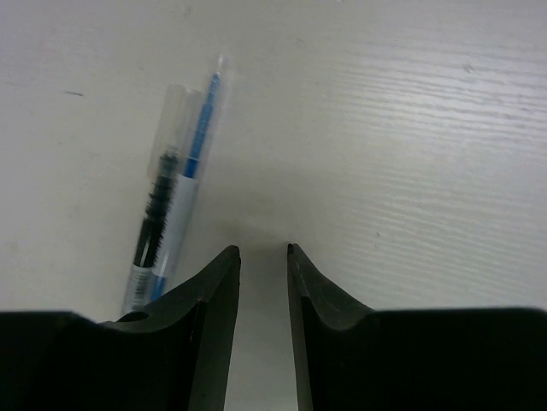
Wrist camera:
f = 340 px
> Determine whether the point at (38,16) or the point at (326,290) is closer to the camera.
the point at (326,290)
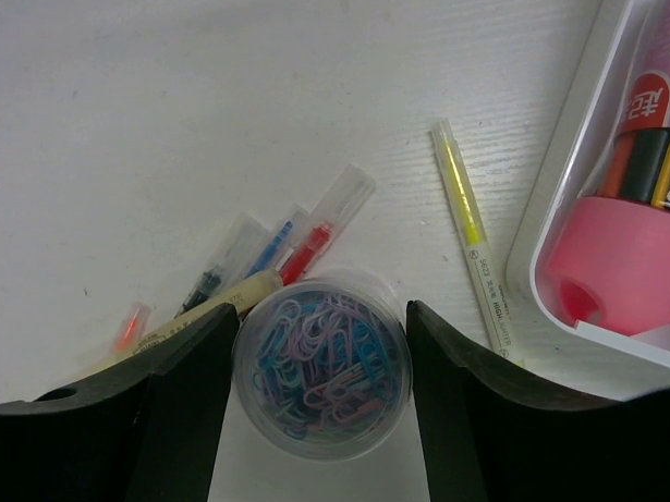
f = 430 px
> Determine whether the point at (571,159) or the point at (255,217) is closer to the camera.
the point at (571,159)
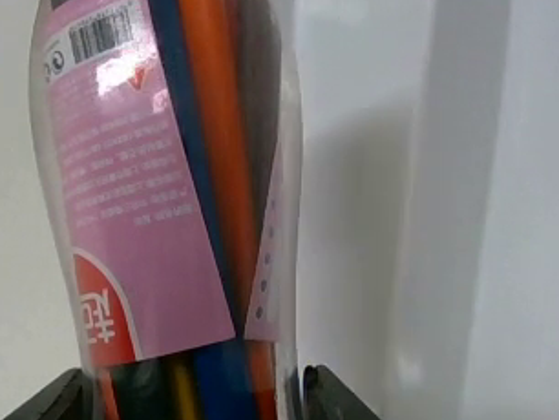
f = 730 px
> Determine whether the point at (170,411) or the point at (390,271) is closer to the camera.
the point at (170,411)
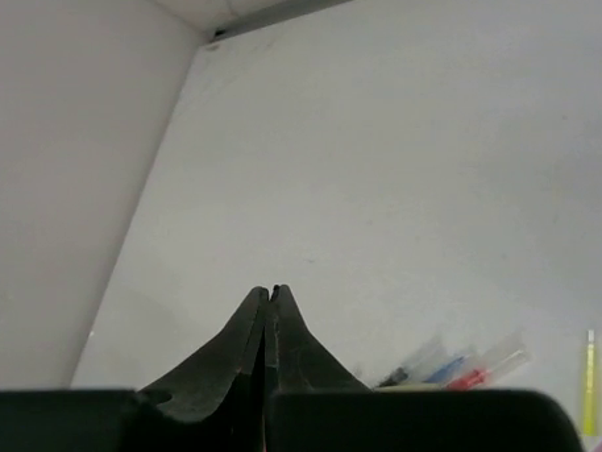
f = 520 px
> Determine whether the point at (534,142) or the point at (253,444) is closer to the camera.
the point at (253,444)
